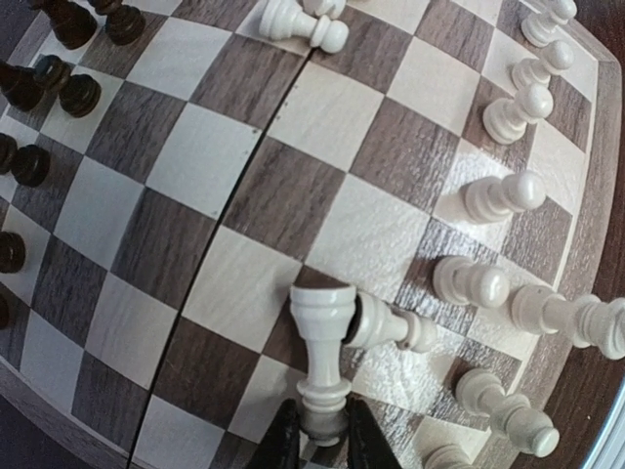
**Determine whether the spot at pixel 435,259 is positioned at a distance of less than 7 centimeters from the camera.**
No

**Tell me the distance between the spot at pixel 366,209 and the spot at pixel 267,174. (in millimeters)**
32 millimeters

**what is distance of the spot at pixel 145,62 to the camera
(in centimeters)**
9.5 centimeters

